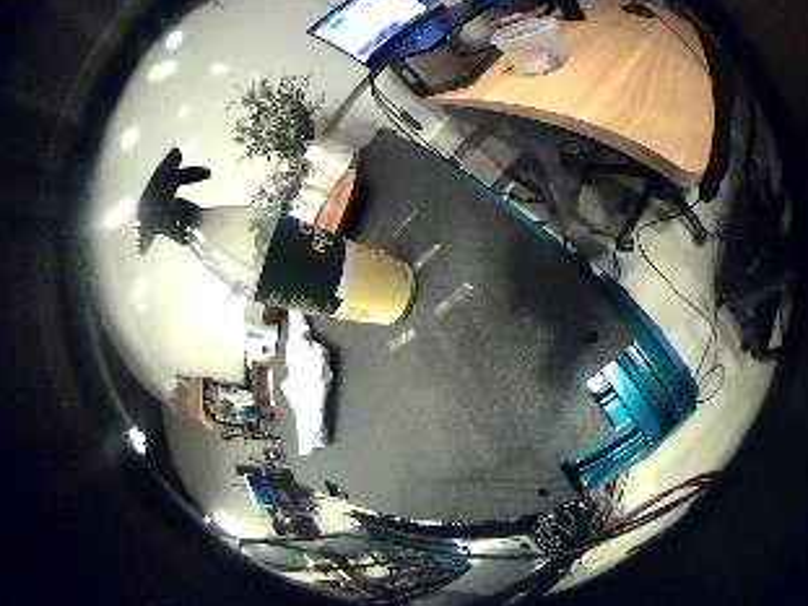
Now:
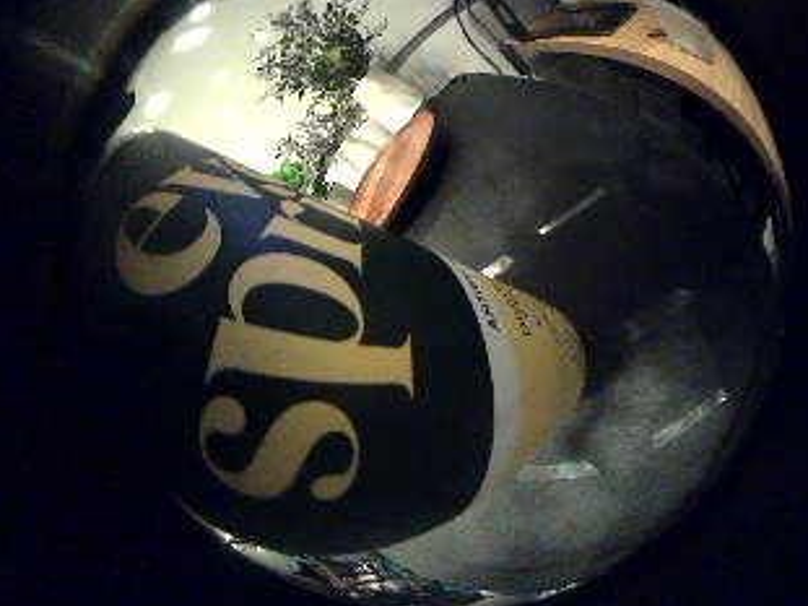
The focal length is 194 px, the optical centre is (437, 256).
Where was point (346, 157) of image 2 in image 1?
[303, 200]
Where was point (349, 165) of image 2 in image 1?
[306, 206]
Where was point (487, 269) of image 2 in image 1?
hidden
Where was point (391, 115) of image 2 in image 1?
[331, 168]
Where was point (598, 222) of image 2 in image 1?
[412, 223]
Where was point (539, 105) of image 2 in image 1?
[407, 161]
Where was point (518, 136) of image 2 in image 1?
[395, 184]
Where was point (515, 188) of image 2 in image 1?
[389, 214]
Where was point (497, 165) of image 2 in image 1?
[384, 202]
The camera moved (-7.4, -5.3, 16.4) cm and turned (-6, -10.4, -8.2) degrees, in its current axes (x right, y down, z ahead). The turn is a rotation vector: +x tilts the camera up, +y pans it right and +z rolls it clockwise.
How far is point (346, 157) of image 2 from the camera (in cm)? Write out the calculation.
Match in image 1: (303, 200)
Lens distortion: too large to triangulate
Depth: about 38.1 cm
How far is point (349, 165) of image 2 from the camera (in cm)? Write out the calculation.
Match in image 1: (306, 206)
Lens distortion: too large to triangulate
Depth: about 40.9 cm
